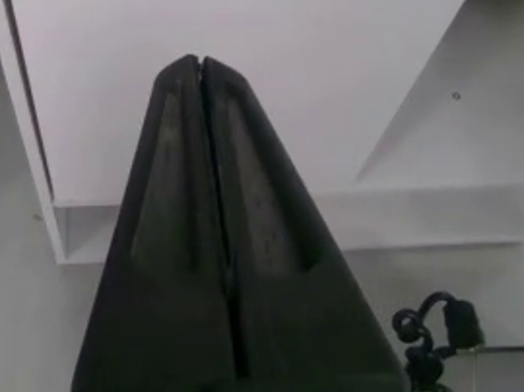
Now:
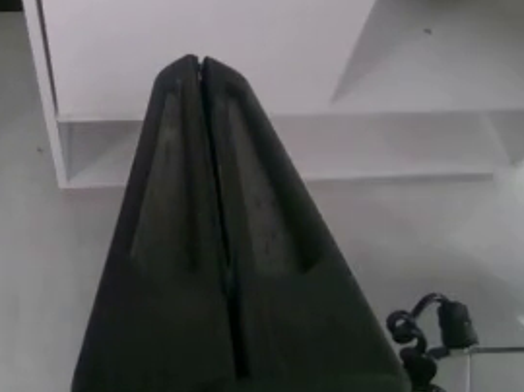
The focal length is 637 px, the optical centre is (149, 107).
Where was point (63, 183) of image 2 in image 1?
[60, 258]
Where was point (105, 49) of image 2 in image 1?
[106, 140]
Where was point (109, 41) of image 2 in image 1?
[110, 133]
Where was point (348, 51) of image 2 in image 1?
[375, 135]
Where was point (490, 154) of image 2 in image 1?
[522, 224]
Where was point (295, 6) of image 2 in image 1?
[320, 97]
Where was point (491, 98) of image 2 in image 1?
out of view
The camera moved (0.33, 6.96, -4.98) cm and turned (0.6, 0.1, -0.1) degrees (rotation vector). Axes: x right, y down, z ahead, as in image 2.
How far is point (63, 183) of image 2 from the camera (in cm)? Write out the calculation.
Same point in image 1: (60, 258)
Lens distortion: small
Corrected for the turn = (60, 258) rotated by (-0.6, -0.1, 0.1) degrees = (58, 265)
Parallax in y = 265 - 183 = 82 px
Pixels from centre = 265 - 107 = 158 px
Depth = (focal length × move down - pixels from centre × move ahead) / parallax = (637 × 6.96 - 158 × (-4.98)) / 82 = (4433.52 - (-786.84)) / 82 = 5220.36 / 82 = 63.7 cm
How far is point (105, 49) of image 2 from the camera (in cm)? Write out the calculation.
Same point in image 1: (106, 140)
Lens distortion: small
Corrected for the turn = (106, 140) rotated by (-0.6, -0.1, 0.1) degrees = (105, 147)
Parallax in y = 147 - 49 = 98 px
Pixels from centre = 147 - 107 = 40 px
Depth = (focal length × move down - pixels from centre × move ahead) / parallax = (637 × 6.96 - 40 × (-4.98)) / 98 = (4433.52 - (-199.2)) / 98 = 4632.72 / 98 = 47.3 cm
